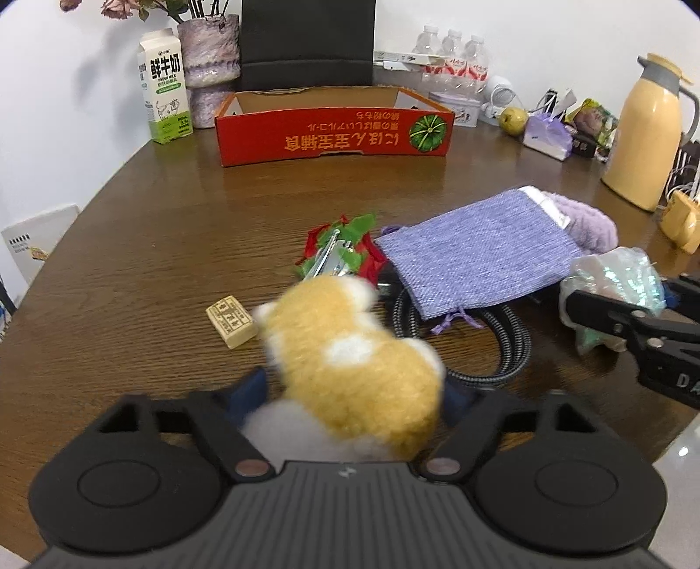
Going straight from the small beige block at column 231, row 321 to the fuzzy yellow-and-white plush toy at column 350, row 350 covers 98 mm.
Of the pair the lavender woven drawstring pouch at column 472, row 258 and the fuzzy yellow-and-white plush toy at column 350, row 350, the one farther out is the lavender woven drawstring pouch.
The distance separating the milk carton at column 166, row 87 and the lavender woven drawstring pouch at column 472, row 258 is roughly 599 mm.
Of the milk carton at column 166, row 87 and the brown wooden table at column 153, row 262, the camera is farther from the milk carton.
